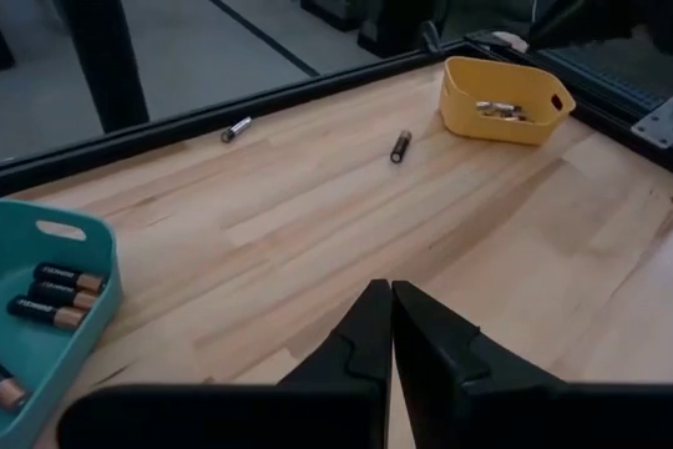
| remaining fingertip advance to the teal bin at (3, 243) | 15.3 centimetres |
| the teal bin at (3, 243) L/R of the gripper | left |
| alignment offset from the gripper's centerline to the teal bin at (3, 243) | 24.8 centimetres left, 4.7 centimetres down |
